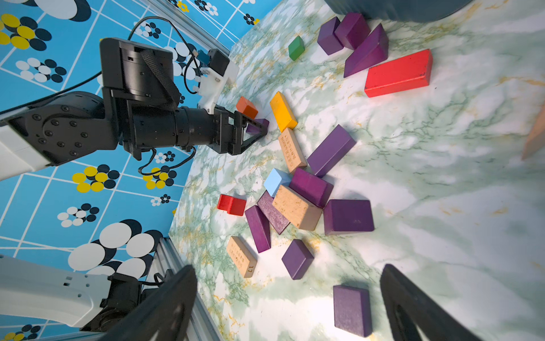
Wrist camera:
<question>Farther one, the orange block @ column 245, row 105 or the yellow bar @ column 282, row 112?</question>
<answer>orange block</answer>
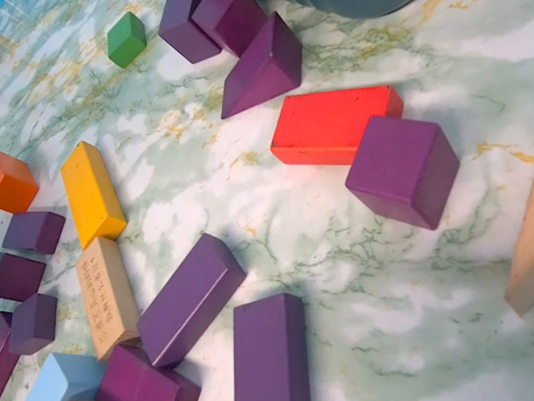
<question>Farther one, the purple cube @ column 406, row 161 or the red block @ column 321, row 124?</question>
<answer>red block</answer>
